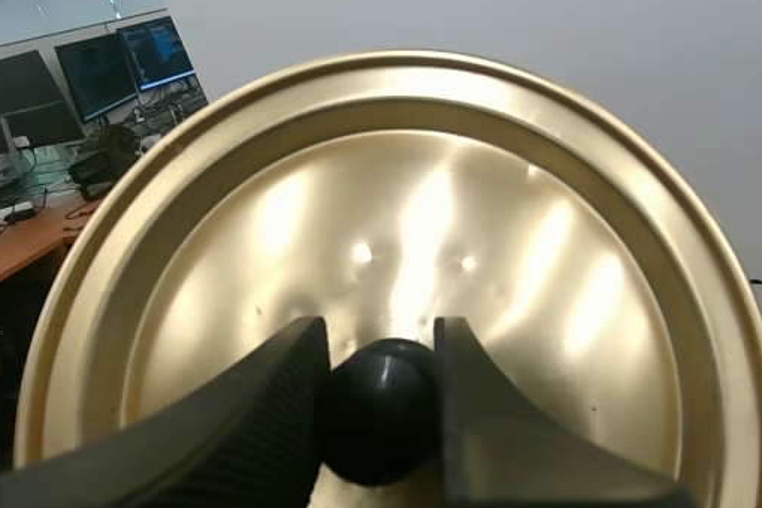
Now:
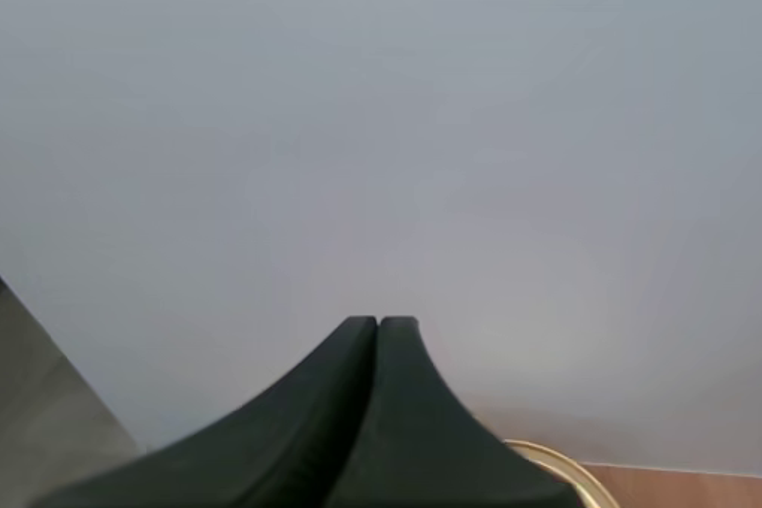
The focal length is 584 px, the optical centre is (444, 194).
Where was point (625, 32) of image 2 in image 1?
[677, 137]
